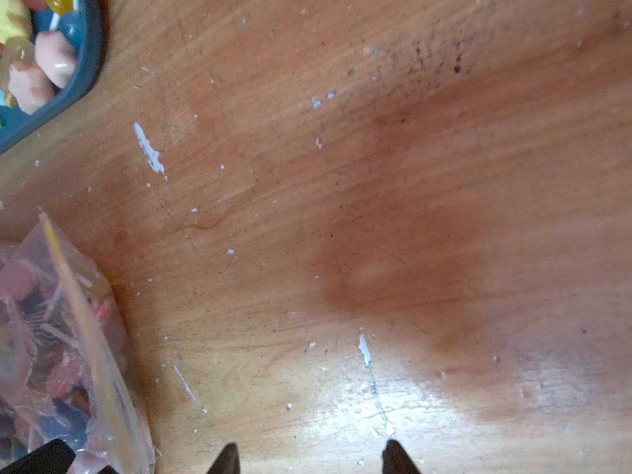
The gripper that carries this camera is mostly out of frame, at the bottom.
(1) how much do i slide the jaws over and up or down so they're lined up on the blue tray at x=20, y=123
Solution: 167 mm left and 78 mm up in the gripper frame.
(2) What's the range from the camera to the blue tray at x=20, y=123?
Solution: Depth: 182 mm.
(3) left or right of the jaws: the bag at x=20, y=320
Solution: left
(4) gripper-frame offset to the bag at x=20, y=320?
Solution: In the end effector's own frame, reaching the bag at x=20, y=320 takes a move of 183 mm left, 25 mm down and 103 mm forward.
